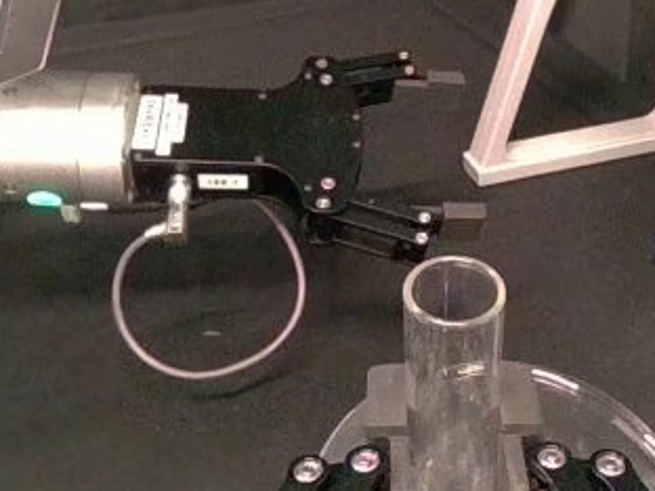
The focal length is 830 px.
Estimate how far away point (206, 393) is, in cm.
37.9
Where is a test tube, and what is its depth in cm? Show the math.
Location: (452, 294)
Edges: (408, 407), (498, 407)
Size in pixels = 498 − 408 = 90 px
True size ≈ 1.5 cm
Distance = focal length × true size / size in pixels = 830 × 1.5 / 90 = 13.8 cm
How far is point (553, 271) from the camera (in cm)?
46.3
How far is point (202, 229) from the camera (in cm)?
47.9
